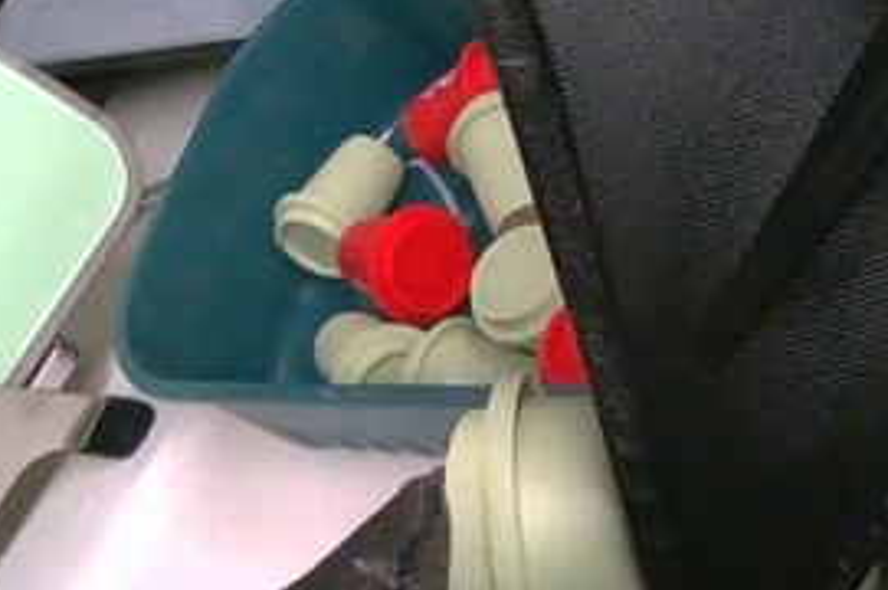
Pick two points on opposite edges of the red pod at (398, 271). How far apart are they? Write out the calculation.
True span ≈ 3.7 cm
Edges: (359, 286), (470, 246)
Span in pixels = √((470 - 359)² + (286 - 246)²) = 118 px
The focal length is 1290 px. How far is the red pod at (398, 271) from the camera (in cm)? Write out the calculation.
Depth = focal length × true span / span in pixels = 1290 × 3.7 / 118 = 40.4 cm
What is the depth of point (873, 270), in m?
0.105
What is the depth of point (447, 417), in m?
0.317
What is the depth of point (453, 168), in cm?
41.6
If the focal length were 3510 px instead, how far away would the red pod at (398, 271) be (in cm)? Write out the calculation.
Depth = focal length × true span / span in pixels = 3510 × 3.7 / 118 = 110.1 cm
